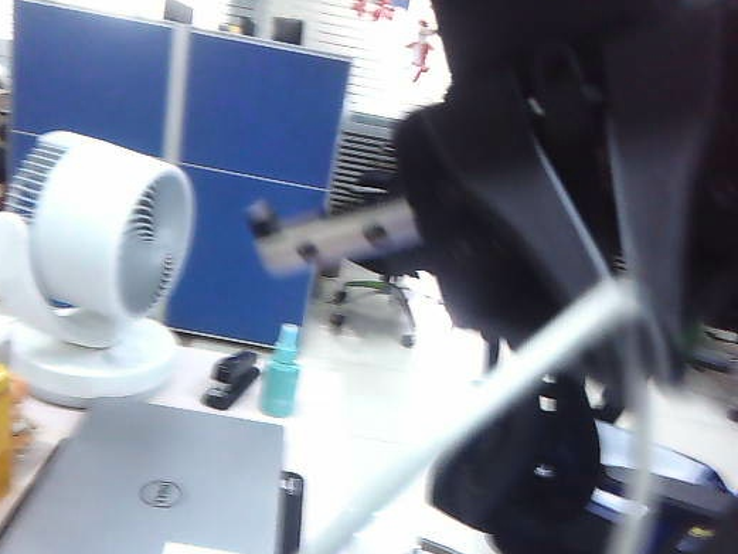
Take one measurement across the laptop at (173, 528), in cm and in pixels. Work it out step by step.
True span: about 22.7 cm
Edges: (22, 506), (275, 544)
Apparent span = sqrt((275 - 22)^2 + (544 - 506)^2) = 256 px
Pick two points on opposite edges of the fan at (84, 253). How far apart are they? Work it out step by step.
True span: about 31.1 cm
Edges: (65, 404), (100, 140)
Apparent span = sqrt((100 - 65)^2 + (404 - 140)^2) = 266 px
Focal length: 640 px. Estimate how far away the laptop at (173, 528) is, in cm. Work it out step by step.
Depth = focal length * true span / apparent span = 640 * 22.7 / 256 = 56.8 cm
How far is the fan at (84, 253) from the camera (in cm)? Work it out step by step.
Depth = focal length * true span / apparent span = 640 * 31.1 / 266 = 74.8 cm
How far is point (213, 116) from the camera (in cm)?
251.9
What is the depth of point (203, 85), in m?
2.487
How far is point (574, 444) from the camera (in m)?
1.111
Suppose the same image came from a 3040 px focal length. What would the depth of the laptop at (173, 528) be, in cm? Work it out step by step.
Depth = focal length * true span / apparent span = 3040 * 22.7 / 256 = 269.6 cm
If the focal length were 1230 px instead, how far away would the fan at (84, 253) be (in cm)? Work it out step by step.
Depth = focal length * true span / apparent span = 1230 * 31.1 / 266 = 143.8 cm
